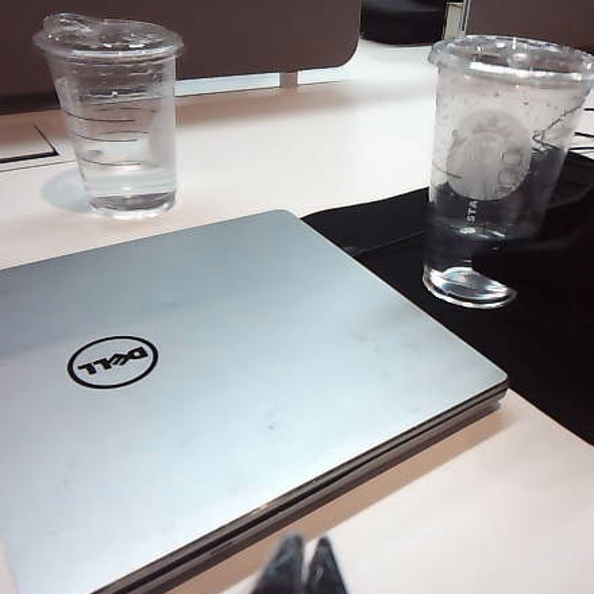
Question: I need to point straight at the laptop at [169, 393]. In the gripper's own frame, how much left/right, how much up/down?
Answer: 8.4 centimetres left, 9.1 centimetres down

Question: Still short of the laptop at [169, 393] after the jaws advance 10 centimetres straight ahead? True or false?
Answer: true

